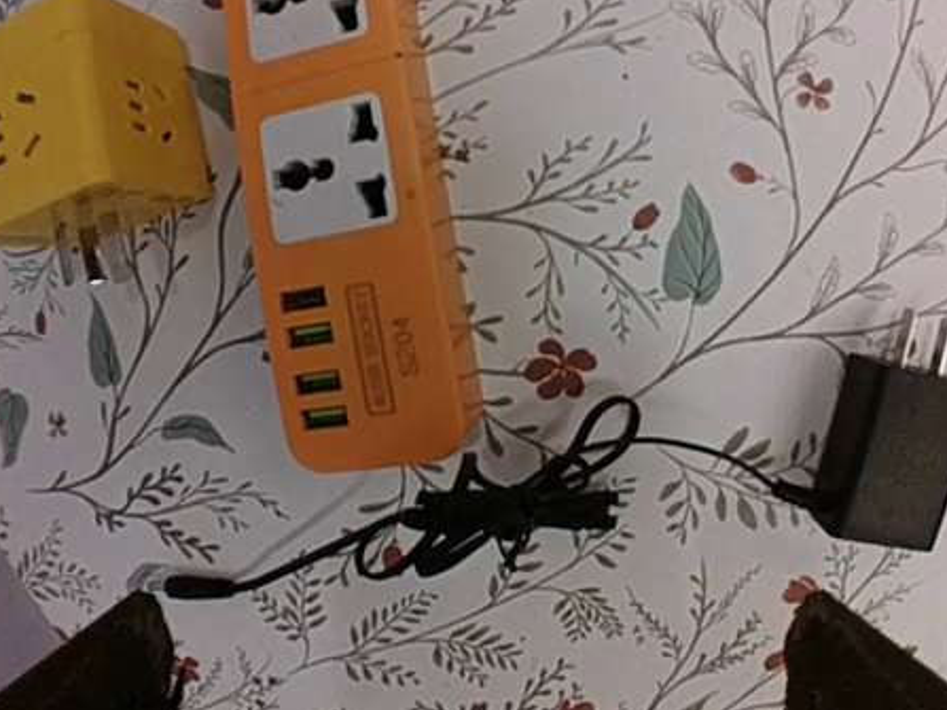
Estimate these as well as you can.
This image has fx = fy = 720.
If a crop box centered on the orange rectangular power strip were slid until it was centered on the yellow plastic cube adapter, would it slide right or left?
left
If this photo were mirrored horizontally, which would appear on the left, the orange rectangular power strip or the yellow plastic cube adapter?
the orange rectangular power strip
